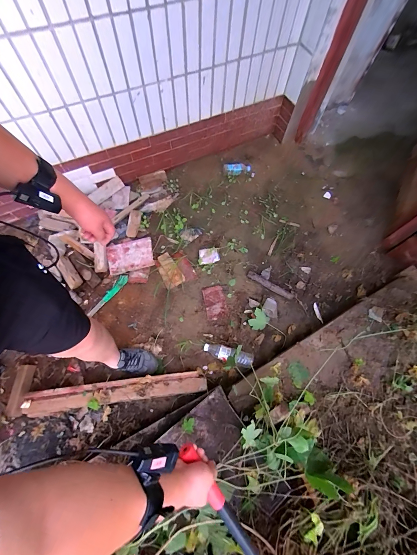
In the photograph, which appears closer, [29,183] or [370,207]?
[29,183]

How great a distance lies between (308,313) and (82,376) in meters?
1.071

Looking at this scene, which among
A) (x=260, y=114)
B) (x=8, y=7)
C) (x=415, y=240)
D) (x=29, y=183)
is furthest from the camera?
(x=260, y=114)

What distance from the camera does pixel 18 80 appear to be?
2.911ft

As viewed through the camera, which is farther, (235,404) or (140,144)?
(140,144)

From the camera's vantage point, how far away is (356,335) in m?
1.022

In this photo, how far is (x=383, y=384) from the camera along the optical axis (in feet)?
3.047

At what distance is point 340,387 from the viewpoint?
0.955 meters

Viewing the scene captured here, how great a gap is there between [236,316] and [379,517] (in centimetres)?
77.8

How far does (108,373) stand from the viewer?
3.537ft

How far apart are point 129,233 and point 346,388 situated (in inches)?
49.29

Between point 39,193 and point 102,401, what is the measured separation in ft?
2.840

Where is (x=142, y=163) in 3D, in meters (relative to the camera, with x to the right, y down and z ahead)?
(-0.382, -0.657, 1.425)

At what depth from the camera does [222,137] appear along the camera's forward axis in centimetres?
152.1

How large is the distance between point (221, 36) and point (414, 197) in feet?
3.989

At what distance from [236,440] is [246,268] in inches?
30.15

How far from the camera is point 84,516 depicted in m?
0.251

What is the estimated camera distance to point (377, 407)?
0.904m

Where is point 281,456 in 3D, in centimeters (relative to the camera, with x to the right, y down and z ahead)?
(22.5, 54.9, 75.5)

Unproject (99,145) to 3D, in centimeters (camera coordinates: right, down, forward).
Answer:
(-54.2, -65.8, 122.8)

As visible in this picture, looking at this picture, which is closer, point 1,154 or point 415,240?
point 1,154

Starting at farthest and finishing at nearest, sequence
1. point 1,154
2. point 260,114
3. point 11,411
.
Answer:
point 260,114
point 11,411
point 1,154

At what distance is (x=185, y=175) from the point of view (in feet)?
5.065
